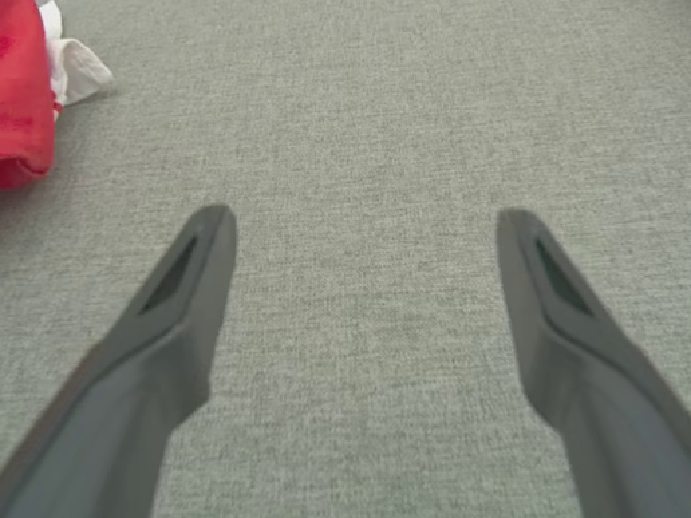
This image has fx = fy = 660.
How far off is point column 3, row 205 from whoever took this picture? Approx. 9.2 in
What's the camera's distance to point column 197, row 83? Approx. 10.7 in
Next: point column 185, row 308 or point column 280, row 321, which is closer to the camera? Point column 185, row 308
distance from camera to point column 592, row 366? Approx. 3.1 in
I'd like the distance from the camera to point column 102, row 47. Approx. 12.0 in
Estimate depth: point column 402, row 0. Approx. 11.9 in
